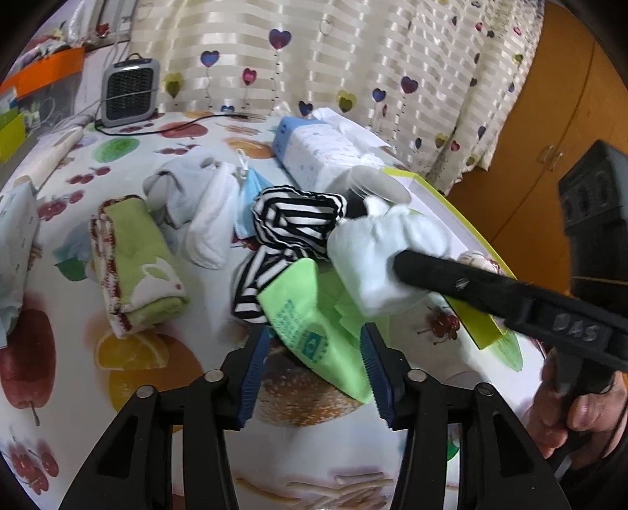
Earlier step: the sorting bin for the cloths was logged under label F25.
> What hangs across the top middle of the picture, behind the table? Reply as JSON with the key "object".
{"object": "curtain"}
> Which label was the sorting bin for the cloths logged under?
The sorting bin for the cloths was logged under label F25.
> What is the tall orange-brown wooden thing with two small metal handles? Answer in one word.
Cabinet
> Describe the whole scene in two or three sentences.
A table with a fruit-patterned cover holds a clutter of cloths, packets and an open box, with a small grey appliance near the back. Behind it hangs a pale curtain dotted with colourful hearts, next to a wooden cabinet. Black gripper jaws with blue tips reach in from the bottom, and a hand holds a black device on the right.
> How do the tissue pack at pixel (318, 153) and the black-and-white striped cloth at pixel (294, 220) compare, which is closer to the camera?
The black-and-white striped cloth.
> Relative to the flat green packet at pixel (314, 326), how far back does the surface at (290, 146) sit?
Roughly 116 mm.
